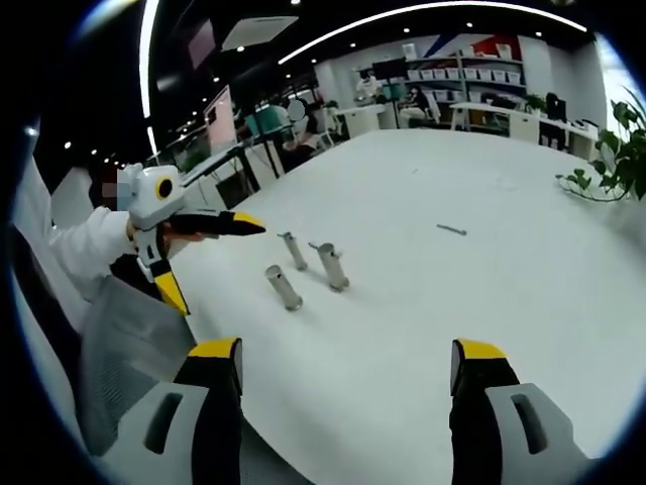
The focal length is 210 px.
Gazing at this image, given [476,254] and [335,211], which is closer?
[476,254]

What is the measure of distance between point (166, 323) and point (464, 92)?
5516 mm

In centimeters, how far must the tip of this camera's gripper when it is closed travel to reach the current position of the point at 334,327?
11.1

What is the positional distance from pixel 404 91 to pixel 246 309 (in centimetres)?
514.9

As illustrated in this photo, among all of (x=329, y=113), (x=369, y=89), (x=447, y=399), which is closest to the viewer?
(x=447, y=399)

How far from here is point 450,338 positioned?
0.597 ft

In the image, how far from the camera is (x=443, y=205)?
36.0cm

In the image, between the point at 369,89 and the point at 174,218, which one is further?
the point at 369,89

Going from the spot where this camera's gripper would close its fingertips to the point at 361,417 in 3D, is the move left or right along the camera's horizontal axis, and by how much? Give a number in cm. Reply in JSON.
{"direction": "right", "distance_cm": 1.9}

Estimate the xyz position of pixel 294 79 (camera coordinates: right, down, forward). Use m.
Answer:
(-1.185, -4.746, 4.605)

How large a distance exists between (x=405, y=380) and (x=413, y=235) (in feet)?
0.706

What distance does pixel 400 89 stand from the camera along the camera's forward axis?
307.6cm

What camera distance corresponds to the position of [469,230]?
291mm

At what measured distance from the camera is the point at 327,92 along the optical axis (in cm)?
487.5

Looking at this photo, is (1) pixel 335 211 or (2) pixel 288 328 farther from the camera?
(1) pixel 335 211

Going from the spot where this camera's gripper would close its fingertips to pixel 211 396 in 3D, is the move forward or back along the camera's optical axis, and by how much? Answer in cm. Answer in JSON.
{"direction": "back", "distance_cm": 6.9}

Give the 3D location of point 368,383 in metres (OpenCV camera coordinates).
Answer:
(0.031, 0.128, 0.173)

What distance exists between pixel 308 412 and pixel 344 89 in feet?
20.896

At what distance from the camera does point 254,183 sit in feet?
3.084

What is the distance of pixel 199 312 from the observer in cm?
30.2

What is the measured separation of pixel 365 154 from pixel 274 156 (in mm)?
1673

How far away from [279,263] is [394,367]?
24.6 cm

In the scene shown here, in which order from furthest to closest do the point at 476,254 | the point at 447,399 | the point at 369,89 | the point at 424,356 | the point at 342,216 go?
the point at 369,89, the point at 342,216, the point at 476,254, the point at 424,356, the point at 447,399

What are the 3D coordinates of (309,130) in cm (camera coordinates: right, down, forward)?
(-33.2, -144.3, 236.4)

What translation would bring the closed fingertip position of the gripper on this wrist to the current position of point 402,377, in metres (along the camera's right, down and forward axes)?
(0.058, 0.059, 0.043)

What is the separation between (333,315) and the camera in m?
0.246

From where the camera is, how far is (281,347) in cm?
22.6
